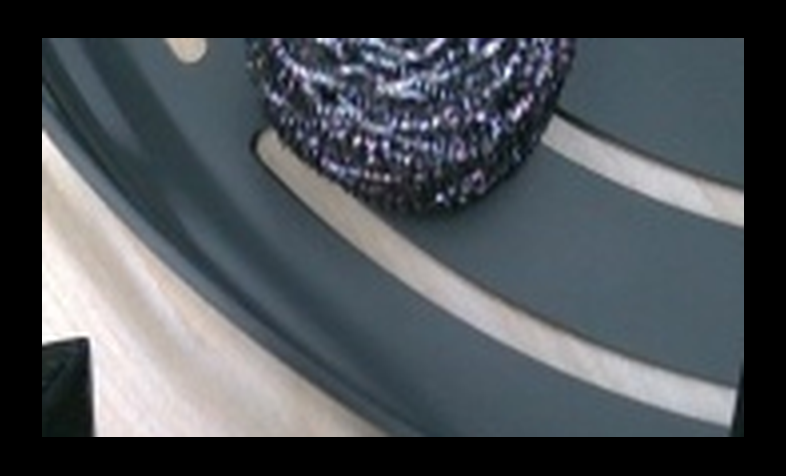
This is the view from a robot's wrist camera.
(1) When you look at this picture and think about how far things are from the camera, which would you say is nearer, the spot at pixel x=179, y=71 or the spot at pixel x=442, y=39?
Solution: spot at pixel x=442, y=39
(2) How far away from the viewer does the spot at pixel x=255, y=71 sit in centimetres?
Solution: 15.6
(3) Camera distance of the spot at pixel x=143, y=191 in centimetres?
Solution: 17.7
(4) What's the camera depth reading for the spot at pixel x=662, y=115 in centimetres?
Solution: 18.9
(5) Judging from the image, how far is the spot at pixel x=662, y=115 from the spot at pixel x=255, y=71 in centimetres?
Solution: 8.7
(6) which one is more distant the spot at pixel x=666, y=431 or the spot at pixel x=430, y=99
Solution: spot at pixel x=666, y=431
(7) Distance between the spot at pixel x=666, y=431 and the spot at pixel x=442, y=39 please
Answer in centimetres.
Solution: 9.1
